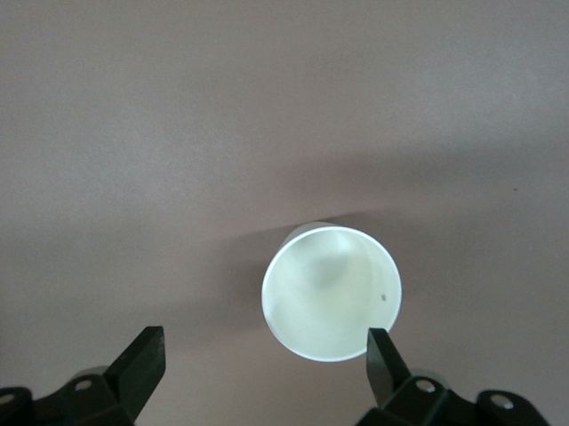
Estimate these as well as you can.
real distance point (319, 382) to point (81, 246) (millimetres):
222
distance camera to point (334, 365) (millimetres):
286
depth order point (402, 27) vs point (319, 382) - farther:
point (319, 382)
